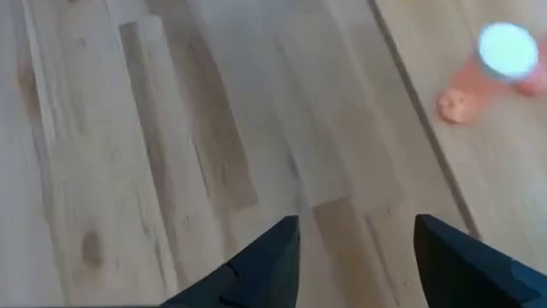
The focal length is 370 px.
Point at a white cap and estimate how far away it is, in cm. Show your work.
Pixel: (508, 51)
Endpoints: (485, 29), (529, 73)
Size in pixels = √((529 − 485)² + (73 − 29)²) = 62 px
True size ≈ 2.7 cm
Depth = focal length × true size ÷ size in pixels = 370 × 2.7 ÷ 62 = 16.1 cm
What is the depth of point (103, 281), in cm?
31.7
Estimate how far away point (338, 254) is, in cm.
33.6
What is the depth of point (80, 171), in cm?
34.0
